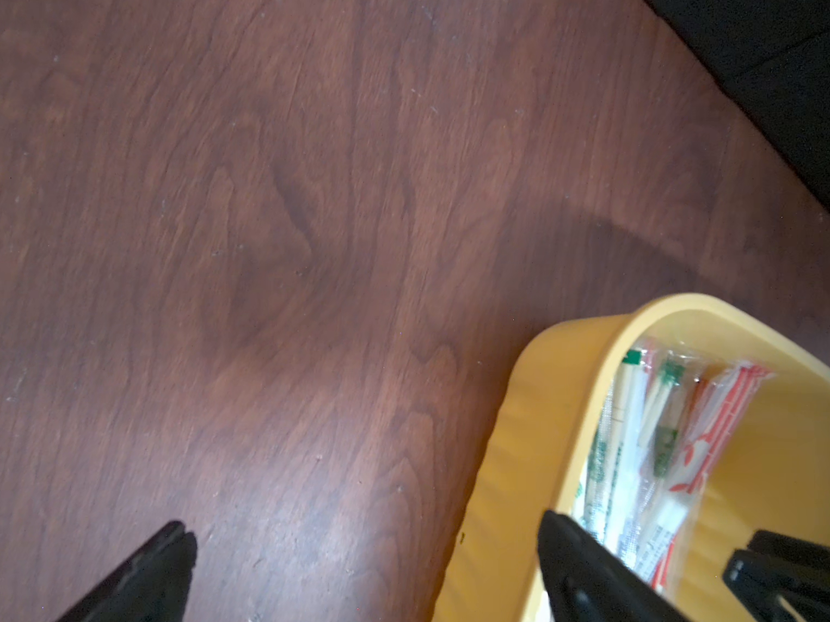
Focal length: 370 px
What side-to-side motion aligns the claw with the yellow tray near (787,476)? right 21.2 cm
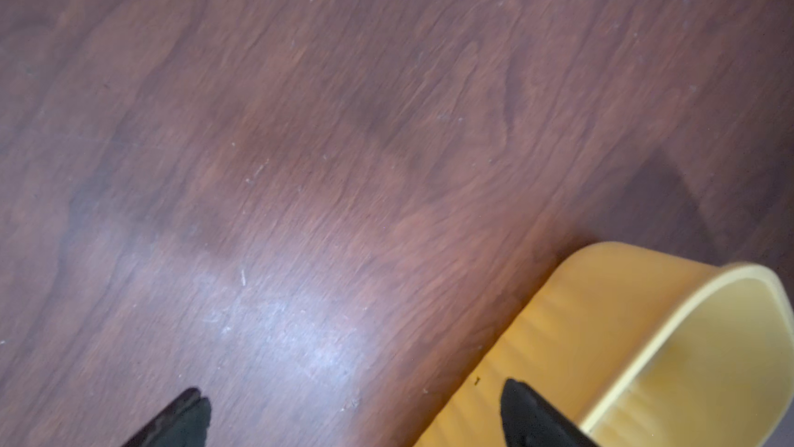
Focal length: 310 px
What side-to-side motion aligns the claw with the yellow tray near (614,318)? right 12.6 cm
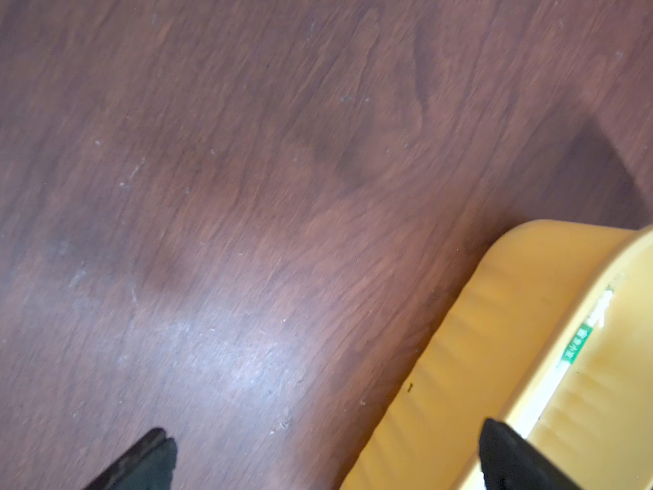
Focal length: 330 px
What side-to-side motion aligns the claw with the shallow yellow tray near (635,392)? right 20.8 cm
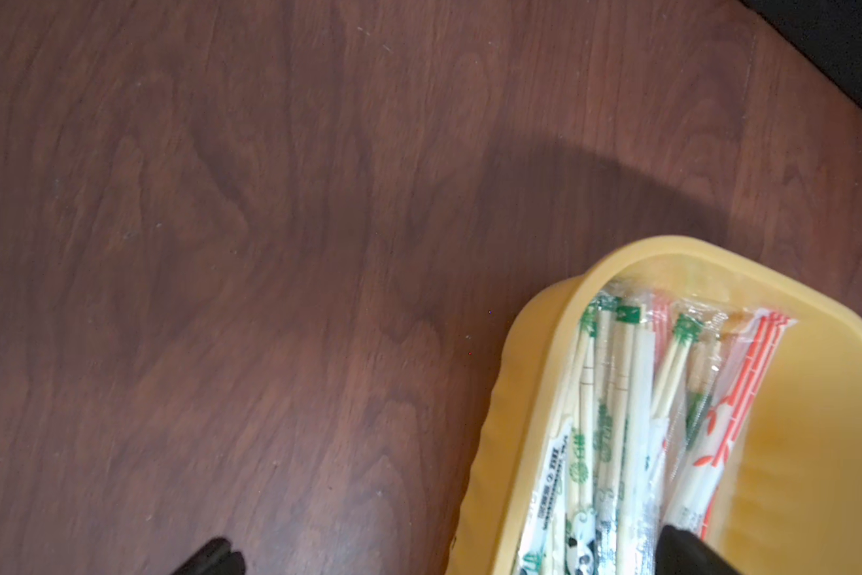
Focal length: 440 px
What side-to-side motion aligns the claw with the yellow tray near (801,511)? right 15.7 cm
